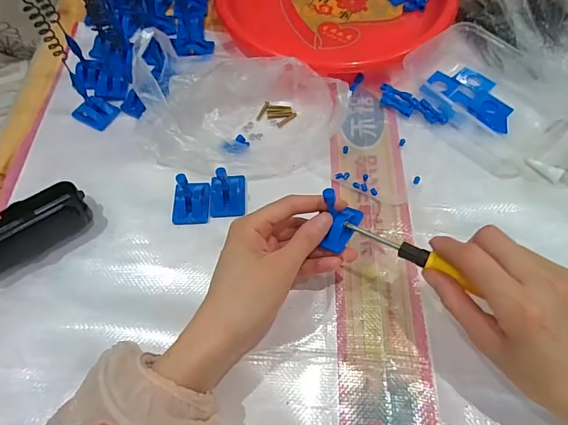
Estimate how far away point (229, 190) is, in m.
0.38
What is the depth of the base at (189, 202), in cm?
38.9
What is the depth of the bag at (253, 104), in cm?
41.5
